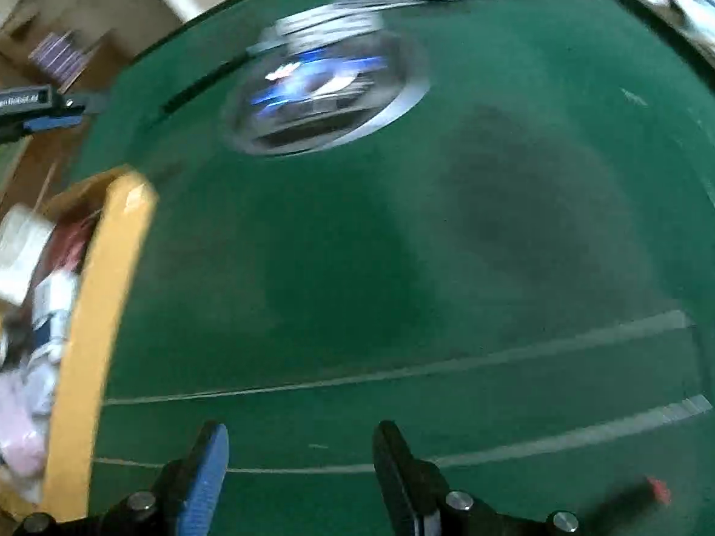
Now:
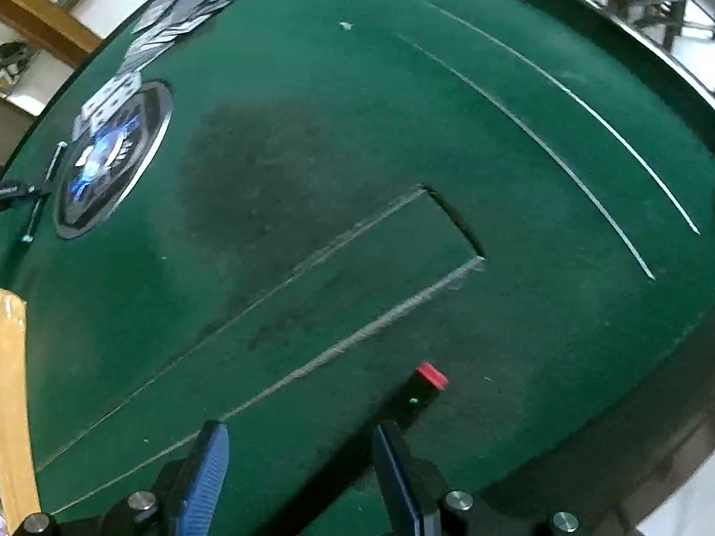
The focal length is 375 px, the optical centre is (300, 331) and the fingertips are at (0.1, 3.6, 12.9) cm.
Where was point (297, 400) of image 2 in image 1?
[535, 470]
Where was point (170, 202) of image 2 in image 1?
[428, 177]
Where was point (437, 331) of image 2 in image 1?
[668, 454]
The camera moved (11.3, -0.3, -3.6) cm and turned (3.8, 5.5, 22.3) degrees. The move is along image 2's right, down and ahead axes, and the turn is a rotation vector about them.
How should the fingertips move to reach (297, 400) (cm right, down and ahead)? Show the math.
In image 1: (535, 470)
Lens distortion: too large to triangulate
Depth by eye ~ 17.7 cm
Right of the camera = (x - centre x) * depth / focal length = (297 - 300) * 17.7 / 375 = -0.1 cm
Down from the camera = (y - centre y) * depth / focal length = (400 - 331) * 17.7 / 375 = 3.3 cm
Offset = (right, down, depth) - fingertips = (-0.1, 3.3, 17.7) - (0.1, 3.6, 12.9) = (-0.2, -0.3, 4.8) cm
Between the fingers? no
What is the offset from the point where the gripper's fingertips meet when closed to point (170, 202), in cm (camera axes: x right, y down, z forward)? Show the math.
In image 1: (428, 177)
Lens distortion: too large to triangulate
Depth by eye ~ 25.0 cm
Right of the camera ~ -9.5 cm
Down from the camera ~ -9.4 cm
Offset = (right, down, depth) - fingertips = (-9.5, -9.4, 25.0) - (0.1, 3.6, 12.9) = (-9.6, -13.0, 12.1) cm
Between the fingers? no
